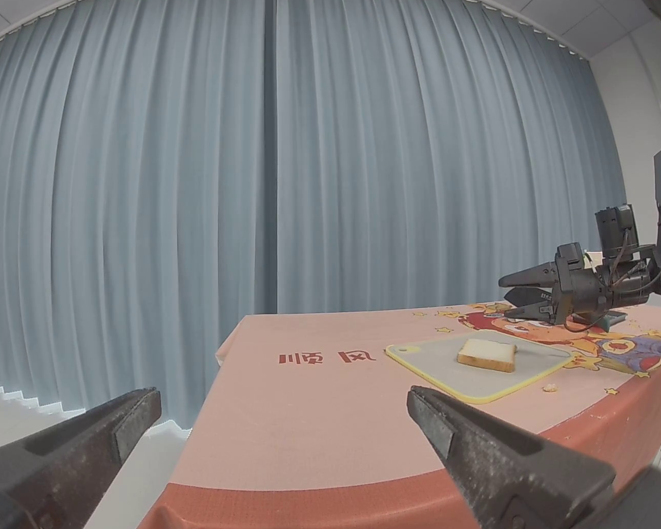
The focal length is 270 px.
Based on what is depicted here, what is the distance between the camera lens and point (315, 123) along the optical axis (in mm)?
1183

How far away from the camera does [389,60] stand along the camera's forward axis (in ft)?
4.17

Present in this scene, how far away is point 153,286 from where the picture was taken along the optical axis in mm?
1074

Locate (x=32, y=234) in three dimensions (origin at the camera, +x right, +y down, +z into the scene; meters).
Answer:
(-1.586, -0.170, 0.871)

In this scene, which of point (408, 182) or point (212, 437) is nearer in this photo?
point (212, 437)

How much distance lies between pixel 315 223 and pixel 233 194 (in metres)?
0.39

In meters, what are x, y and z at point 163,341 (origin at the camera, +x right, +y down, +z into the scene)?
(-0.783, 0.376, 1.085)

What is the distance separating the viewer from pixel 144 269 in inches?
41.38

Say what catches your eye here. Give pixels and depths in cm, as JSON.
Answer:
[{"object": "slice", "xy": [486, 352], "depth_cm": 35.1}, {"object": "board", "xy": [439, 373], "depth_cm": 32.5}]

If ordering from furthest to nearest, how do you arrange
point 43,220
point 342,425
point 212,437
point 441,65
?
point 441,65 → point 43,220 → point 342,425 → point 212,437

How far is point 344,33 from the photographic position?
4.043 ft

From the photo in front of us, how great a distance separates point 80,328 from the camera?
3.152 ft

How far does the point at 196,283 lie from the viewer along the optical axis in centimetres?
110.1

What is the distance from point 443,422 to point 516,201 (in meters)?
1.80

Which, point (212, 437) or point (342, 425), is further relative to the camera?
point (342, 425)

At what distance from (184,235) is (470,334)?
1132 mm

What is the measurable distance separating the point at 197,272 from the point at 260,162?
57.6cm

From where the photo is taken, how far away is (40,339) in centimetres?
89.4
